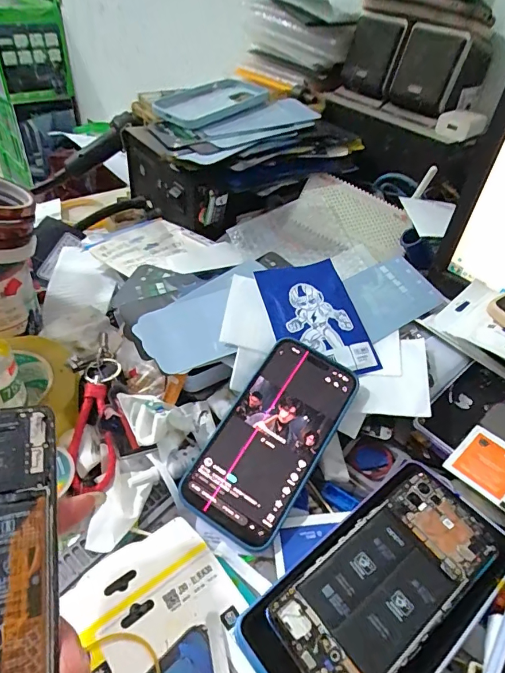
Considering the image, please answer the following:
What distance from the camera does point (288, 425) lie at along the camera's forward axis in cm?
35.8

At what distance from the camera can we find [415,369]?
39.6 centimetres

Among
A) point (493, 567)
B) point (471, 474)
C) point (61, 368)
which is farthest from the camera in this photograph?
point (61, 368)

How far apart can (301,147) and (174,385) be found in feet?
1.106

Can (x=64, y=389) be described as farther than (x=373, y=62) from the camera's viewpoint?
No

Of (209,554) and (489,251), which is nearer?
(209,554)

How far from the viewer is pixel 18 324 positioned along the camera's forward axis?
0.435 m

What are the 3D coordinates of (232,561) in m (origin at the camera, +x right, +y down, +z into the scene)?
(-0.014, 0.162, 0.317)

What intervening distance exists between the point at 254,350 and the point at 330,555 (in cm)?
17.3

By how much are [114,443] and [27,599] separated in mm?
155

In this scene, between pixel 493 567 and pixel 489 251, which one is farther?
pixel 489 251

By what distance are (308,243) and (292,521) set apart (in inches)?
11.66

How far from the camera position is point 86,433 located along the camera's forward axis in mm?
360

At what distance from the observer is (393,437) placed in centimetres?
39.5

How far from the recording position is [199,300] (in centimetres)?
43.1

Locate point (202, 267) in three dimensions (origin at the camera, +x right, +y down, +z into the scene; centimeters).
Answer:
(-5.3, -7.4, 46.9)

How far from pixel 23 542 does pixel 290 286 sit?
0.314 m

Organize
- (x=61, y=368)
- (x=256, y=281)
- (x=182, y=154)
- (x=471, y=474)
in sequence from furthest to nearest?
1. (x=182, y=154)
2. (x=256, y=281)
3. (x=61, y=368)
4. (x=471, y=474)

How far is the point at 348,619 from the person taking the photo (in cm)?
26.6

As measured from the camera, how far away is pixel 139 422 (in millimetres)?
349

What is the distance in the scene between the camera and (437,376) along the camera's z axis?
0.403 m

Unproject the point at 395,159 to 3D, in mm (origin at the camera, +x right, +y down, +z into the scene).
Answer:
(186, -232, 576)

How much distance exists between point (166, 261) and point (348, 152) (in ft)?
0.935
